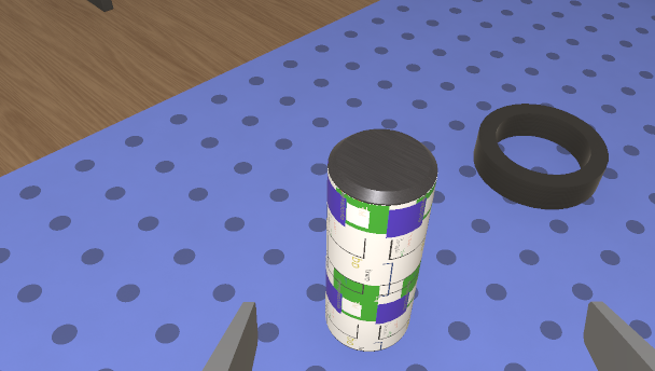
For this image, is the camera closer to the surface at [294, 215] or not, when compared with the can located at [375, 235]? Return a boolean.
false

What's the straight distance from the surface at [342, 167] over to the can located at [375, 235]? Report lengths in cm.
I'd say 3.6 cm.

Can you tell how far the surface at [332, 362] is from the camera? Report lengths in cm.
Approximately 35.3 cm.

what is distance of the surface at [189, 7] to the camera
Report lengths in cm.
I'd estimate 226.9 cm.

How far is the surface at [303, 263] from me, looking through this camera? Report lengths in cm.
40.7 cm.

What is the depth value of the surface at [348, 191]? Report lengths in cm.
Its depth is about 27.1 cm.

